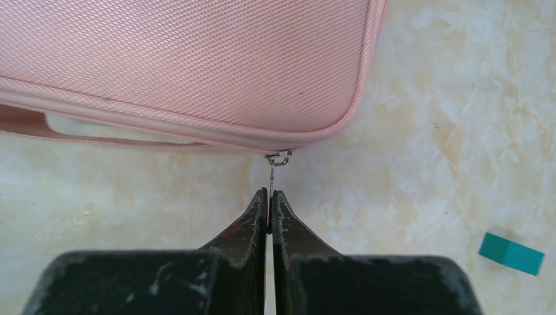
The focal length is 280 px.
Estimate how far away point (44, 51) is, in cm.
9.9
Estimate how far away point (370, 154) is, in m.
0.25
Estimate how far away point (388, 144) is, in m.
0.26
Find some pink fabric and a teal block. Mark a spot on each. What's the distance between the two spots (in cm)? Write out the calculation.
Pink fabric: pixel (242, 68), depth: about 11.4 cm
Teal block: pixel (503, 251), depth: about 27.2 cm
Gap in the image plane: about 26.5 cm
Depth gap = 27.2 - 11.4 = 15.8 cm
Total distance = sqrt(gap in the image plane^2 + depth gap^2) = sqrt(26.5^2 + 15.8^2) = 30.9 cm
